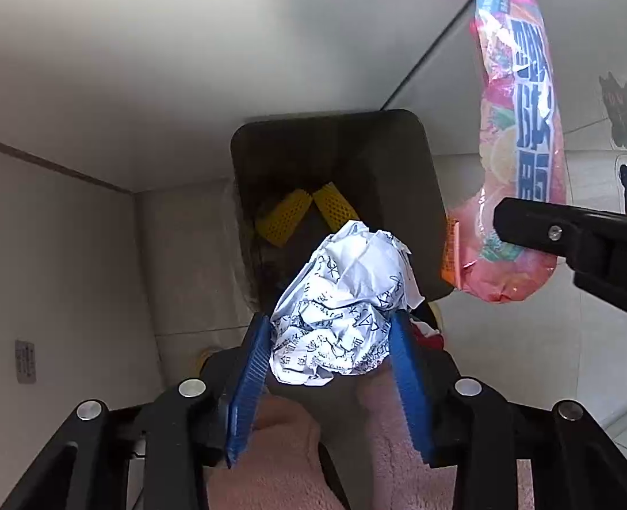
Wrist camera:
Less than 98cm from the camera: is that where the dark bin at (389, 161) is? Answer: yes
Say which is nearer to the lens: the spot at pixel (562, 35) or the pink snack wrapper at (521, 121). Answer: the pink snack wrapper at (521, 121)
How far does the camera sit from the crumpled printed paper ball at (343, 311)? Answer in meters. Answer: 0.114m
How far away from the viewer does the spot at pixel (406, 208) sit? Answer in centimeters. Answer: 38.5cm
